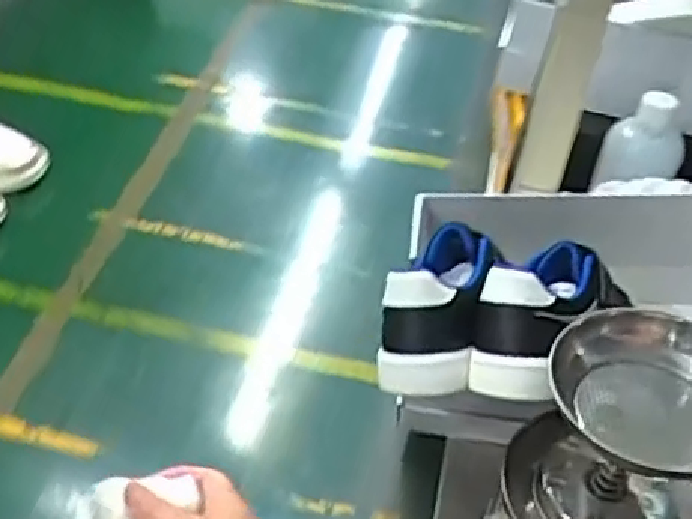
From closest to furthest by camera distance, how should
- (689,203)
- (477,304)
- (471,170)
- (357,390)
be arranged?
(477,304) < (689,203) < (357,390) < (471,170)

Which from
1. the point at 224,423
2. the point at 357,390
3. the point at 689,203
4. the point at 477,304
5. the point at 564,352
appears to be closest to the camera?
the point at 564,352

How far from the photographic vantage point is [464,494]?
77.9 centimetres

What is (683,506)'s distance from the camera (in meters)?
0.566

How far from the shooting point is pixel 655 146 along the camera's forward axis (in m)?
0.937

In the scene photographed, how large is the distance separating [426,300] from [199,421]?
42.7 cm

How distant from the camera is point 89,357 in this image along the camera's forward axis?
91.1cm

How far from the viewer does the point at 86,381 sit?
93.0cm

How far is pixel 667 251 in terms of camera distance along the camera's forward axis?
0.802 meters

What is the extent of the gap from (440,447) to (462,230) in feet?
0.711

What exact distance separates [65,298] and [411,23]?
1016 millimetres

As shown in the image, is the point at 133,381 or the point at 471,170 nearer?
the point at 133,381

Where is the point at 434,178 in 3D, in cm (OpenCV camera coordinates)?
(11.8, -10.9, 115.9)

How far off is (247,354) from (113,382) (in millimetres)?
157

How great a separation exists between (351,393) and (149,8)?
102.7 cm

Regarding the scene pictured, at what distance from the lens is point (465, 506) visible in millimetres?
782

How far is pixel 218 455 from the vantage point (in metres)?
0.965

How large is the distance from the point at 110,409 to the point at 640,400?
0.597m

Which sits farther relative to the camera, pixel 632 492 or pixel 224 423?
pixel 224 423

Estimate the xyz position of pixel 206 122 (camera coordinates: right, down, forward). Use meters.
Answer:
(-0.192, -0.189, 1.208)

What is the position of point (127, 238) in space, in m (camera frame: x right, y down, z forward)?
(-0.245, -0.023, 0.977)

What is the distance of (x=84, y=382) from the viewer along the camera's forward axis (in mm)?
931
